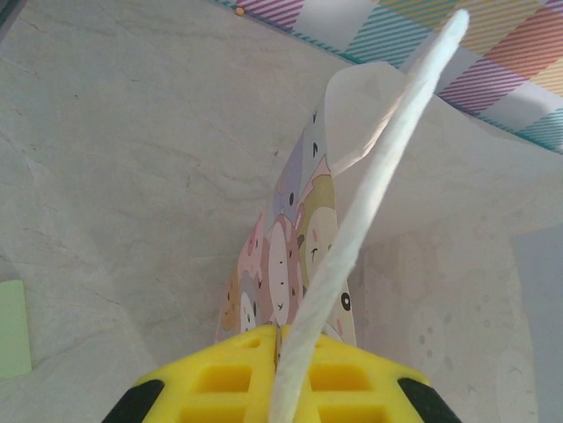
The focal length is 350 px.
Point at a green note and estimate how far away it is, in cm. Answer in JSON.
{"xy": [14, 339], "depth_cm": 28.7}
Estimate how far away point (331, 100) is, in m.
0.136
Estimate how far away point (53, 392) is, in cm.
28.7
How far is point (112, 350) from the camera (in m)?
0.310
